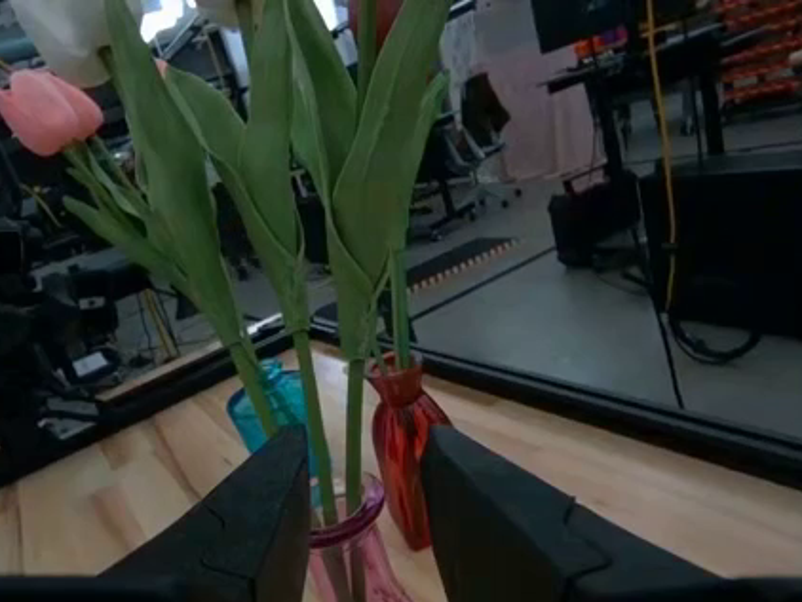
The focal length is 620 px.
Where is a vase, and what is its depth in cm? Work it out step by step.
Location: (407, 411)
Edges: (406, 372), (418, 550)
Apparent size = sqrt((418 - 406)**2 + (550 - 372)**2) = 178 px
Actual size ~ 10.9 cm
Depth = focal length * actual size / apparent size = 620 * 10.9 / 178 = 38.0 cm
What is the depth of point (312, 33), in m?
0.164
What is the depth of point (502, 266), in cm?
353.7
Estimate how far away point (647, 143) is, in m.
3.219
